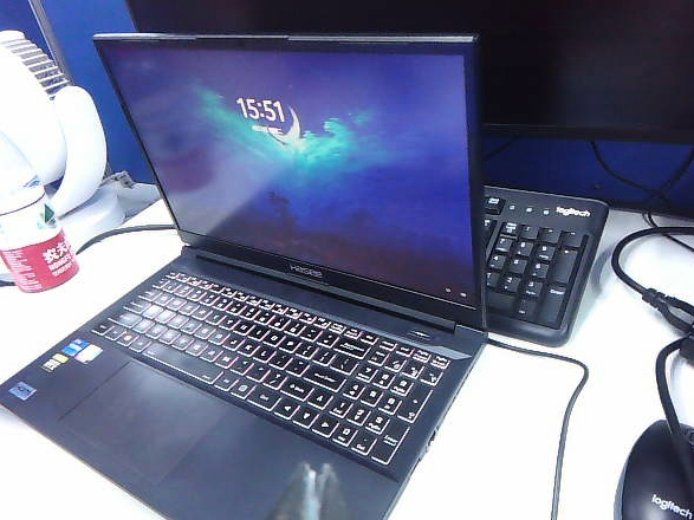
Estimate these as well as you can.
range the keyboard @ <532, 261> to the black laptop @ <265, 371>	0.254m
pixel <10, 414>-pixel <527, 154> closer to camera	pixel <10, 414>
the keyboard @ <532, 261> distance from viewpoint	0.481m
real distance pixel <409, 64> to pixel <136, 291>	0.386m
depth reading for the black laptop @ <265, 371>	0.446m
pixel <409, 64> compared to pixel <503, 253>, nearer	pixel <409, 64>
